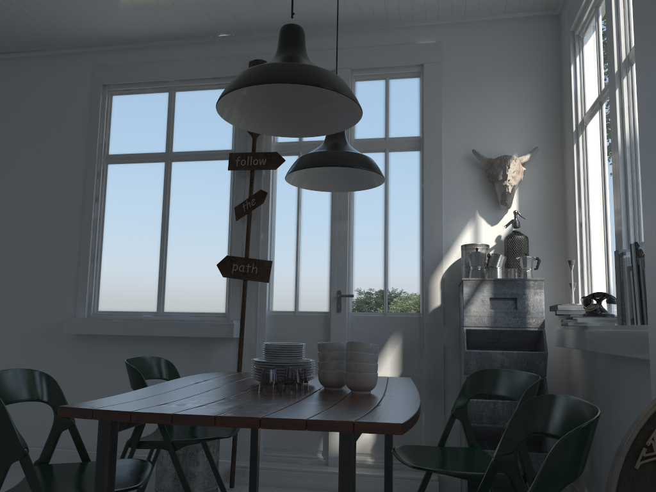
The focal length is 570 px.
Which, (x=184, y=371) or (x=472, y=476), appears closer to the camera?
(x=472, y=476)

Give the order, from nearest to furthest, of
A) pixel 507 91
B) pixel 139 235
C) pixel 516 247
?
pixel 516 247, pixel 507 91, pixel 139 235

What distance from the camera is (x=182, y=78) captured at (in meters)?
4.96

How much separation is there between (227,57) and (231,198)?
1228 mm

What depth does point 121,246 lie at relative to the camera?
4948 millimetres

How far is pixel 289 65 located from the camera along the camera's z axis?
7.49 feet

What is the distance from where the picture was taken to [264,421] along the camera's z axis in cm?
165

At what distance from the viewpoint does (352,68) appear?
469 centimetres

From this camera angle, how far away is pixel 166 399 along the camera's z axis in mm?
2080

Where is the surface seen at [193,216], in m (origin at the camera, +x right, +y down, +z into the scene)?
(-1.15, -0.34, 4.86)

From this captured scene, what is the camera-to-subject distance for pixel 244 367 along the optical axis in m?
4.53

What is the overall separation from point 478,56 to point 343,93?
264cm

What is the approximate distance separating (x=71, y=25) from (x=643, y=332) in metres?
4.82

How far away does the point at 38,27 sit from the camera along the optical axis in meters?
4.83

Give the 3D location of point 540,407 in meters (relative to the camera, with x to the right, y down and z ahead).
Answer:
(0.73, 0.52, 1.95)

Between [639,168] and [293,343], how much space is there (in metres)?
1.97

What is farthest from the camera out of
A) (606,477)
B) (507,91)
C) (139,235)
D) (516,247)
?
(139,235)

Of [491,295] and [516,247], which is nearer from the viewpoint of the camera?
[491,295]

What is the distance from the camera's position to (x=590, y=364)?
358 centimetres

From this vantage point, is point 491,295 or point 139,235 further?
point 139,235

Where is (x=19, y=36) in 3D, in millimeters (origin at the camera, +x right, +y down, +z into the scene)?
(-2710, -1934, 4991)

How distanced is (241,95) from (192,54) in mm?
2682

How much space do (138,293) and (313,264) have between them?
1.54 m
